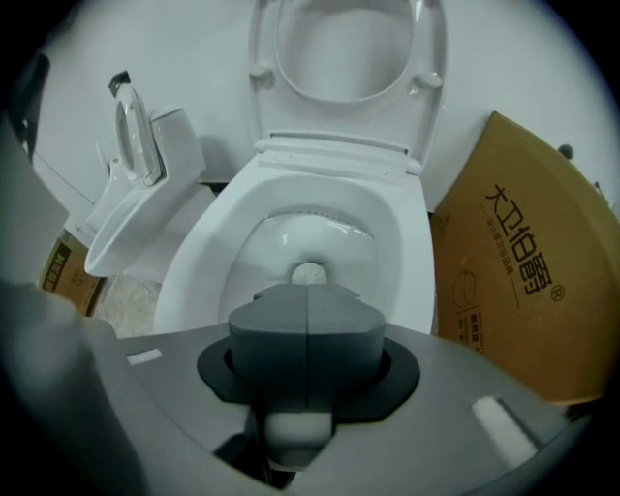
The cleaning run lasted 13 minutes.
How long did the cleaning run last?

It lasted 13 minutes.

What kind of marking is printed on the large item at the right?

It has dark Chinese characters printed on it.

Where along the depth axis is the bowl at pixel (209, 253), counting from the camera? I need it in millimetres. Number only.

188

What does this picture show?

A grey gripper is held over an open white toilet, with a large brown cardboard box on the right and another white bathroom fixture on the left.

